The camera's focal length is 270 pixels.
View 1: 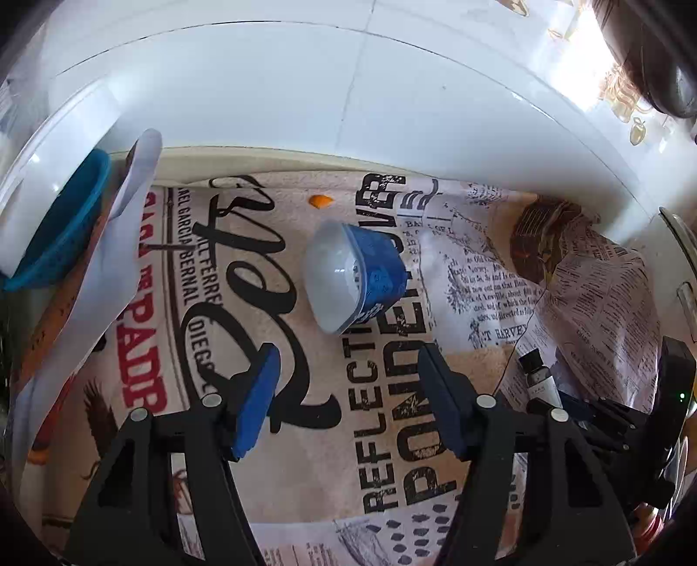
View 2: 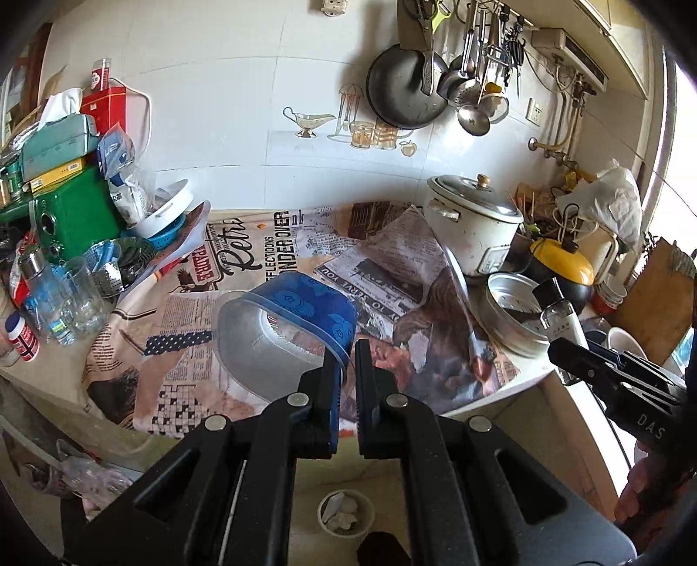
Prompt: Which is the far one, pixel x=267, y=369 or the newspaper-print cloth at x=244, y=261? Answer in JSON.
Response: {"answer": "newspaper-print cloth at x=244, y=261"}

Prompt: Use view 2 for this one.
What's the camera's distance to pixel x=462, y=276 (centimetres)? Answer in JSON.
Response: {"answer_cm": 55.3}

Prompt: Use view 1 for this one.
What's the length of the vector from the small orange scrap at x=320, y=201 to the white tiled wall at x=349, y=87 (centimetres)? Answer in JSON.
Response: {"answer_cm": 11.2}

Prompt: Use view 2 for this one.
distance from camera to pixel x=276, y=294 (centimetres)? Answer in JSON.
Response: {"answer_cm": 11.5}

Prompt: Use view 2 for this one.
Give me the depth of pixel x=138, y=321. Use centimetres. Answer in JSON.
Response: {"answer_cm": 36.4}

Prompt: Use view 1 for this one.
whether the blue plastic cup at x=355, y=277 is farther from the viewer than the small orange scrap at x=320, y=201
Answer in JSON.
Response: {"answer": false}

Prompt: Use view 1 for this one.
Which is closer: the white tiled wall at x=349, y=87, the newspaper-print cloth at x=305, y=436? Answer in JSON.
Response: {"answer": "newspaper-print cloth"}

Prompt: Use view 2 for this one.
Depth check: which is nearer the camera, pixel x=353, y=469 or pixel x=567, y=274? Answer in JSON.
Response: {"answer": "pixel x=567, y=274"}

